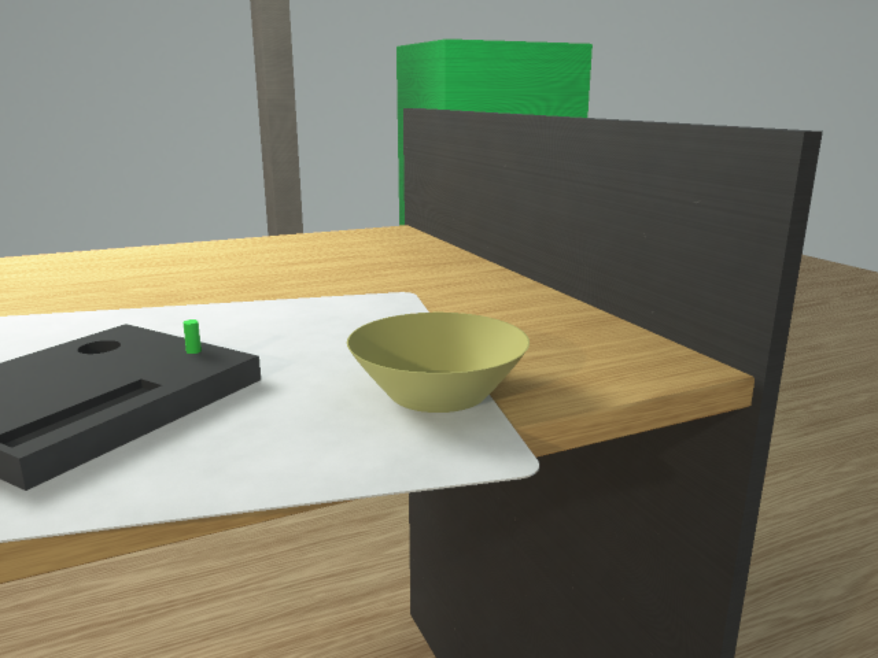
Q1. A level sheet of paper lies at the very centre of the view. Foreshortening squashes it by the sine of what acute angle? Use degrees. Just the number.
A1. 19

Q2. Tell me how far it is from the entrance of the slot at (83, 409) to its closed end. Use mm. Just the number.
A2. 7

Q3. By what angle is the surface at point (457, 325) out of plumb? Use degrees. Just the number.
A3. 33

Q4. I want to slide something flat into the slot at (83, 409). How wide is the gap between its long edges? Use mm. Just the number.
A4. 25

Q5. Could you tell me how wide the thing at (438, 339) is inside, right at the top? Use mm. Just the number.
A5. 142

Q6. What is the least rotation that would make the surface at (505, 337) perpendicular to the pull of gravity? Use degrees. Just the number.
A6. 56

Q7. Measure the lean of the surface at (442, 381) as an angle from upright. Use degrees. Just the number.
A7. 33

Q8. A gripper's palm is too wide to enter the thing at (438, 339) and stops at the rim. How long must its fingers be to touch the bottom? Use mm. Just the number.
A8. 43

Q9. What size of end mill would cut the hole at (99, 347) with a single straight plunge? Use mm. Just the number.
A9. 35

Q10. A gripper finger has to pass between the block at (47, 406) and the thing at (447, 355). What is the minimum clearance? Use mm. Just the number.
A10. 83

